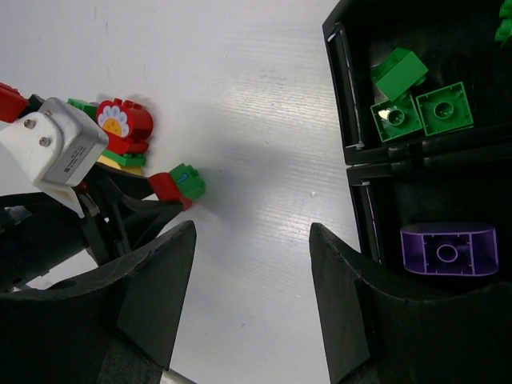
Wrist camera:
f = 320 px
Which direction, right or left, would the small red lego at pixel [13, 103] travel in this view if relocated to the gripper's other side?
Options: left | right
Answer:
right
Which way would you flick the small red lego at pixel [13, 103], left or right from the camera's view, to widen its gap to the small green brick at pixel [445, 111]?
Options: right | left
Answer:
left
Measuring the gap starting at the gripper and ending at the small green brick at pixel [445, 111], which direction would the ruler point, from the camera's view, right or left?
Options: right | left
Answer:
right
